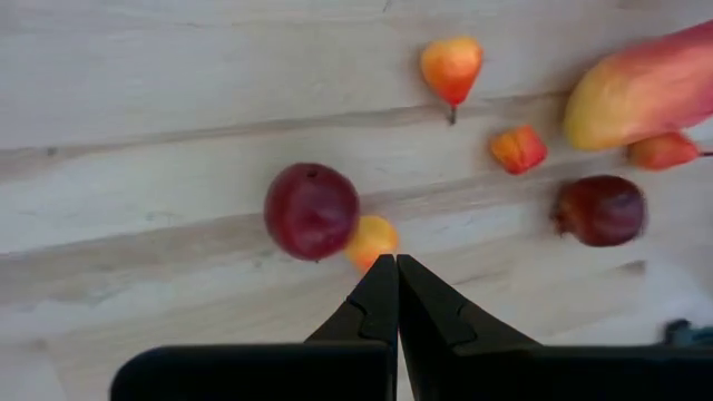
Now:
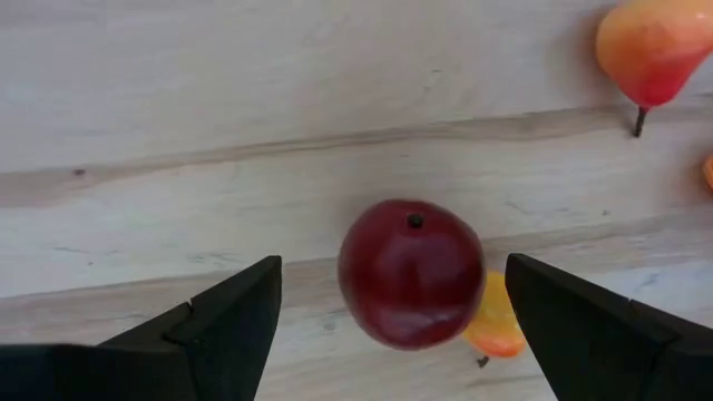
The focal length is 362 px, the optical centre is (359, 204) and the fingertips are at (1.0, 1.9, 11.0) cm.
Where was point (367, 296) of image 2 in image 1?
[284, 225]
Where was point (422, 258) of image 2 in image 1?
[318, 196]
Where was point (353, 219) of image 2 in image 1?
[272, 179]
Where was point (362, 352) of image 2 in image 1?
[280, 282]
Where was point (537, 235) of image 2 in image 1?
[398, 190]
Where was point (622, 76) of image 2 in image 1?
[437, 87]
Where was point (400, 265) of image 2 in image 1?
[304, 200]
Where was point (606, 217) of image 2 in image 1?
[441, 178]
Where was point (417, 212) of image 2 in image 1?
[313, 168]
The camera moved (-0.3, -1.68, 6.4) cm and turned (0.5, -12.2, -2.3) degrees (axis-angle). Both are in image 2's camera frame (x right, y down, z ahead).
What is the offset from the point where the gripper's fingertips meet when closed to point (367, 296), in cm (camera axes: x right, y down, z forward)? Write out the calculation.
In image 1: (284, 225)
Lens distortion: small
Corrected for the turn = (284, 225) rotated by (-0.5, 12.2, 2.3) degrees = (361, 226)
Shift in y = 226 - 296 = -70 px
Pixels from centre = 226 - 204 = 22 px
Depth = (focal length * move down - pixels from centre * move ahead) / shift = (362 * (-1.68) - 22 * 6.4) / (-70) = (-608.16 - 140.8) / (-70) = -748.96 / (-70) = 10.7 cm
Right of the camera = (x - centre x) * depth / focal length = (367 - 359) * 10.7 / 362 = 0.2 cm
Down from the camera = (y - centre y) * depth / focal length = (296 - 204) * 10.7 / 362 = 2.7 cm
Offset = (right, down, depth) - fingertips = (0.2, 2.7, 10.7) - (1.0, 1.9, 11.0) = (-0.8, 0.8, -0.3) cm
Between the fingers? yes
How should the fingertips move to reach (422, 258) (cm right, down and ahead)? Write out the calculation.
In image 1: (318, 196)
Lens distortion: small
Corrected for the turn = (318, 196) rotated by (-0.5, 12.2, 2.3) degrees = (396, 199)
Shift in y = 199 - 258 = -59 px
Pixels from centre = 199 - 204 = -5 px
Depth = (focal length * move down - pixels from centre * move ahead) / shift = (362 * (-1.68) - (-5) * 6.4) / (-59) = (-608.16 - (-32)) / (-59) = -576.16 / (-59) = 9.8 cm
Right of the camera = (x - centre x) * depth / focal length = (422 - 359) * 9.8 / 362 = 1.7 cm
Down from the camera = (y - centre y) * depth / focal length = (258 - 204) * 9.8 / 362 = 1.5 cm
Offset = (right, down, depth) - fingertips = (1.7, 1.5, 9.8) - (1.0, 1.9, 11.0) = (0.7, -0.4, -1.2) cm
Between the fingers? yes
